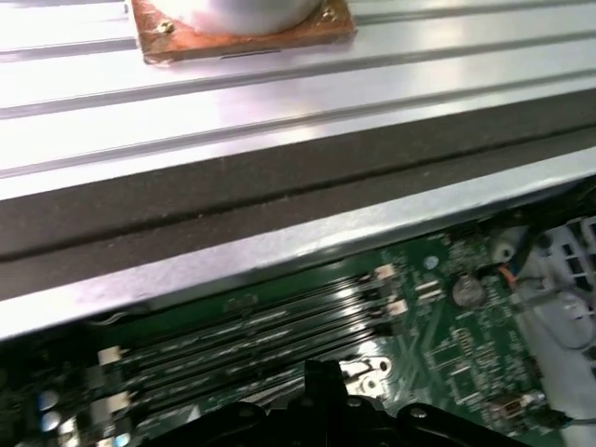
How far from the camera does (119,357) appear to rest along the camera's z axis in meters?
0.166

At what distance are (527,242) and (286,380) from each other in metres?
0.201

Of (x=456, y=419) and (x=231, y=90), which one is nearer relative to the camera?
(x=456, y=419)

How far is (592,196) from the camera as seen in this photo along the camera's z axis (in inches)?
9.14

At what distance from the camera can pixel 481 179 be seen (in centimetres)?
6.9

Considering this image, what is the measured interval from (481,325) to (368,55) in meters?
0.212

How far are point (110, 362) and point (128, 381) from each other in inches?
0.50

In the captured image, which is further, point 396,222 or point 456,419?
point 456,419

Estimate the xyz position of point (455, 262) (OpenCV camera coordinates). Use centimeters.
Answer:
(10.1, 2.1, 23.3)

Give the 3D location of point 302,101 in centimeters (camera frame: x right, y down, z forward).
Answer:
(0.4, -9.1, 26.4)

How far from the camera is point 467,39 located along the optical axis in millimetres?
311

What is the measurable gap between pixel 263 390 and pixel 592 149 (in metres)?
0.170

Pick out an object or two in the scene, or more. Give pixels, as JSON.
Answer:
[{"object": "case wall", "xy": [280, 186]}]

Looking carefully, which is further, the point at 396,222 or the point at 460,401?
the point at 460,401

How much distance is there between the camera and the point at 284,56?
27.0cm

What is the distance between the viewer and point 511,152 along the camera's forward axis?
0.072 m

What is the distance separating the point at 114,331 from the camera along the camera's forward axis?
18.3cm

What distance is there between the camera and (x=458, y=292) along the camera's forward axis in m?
0.221
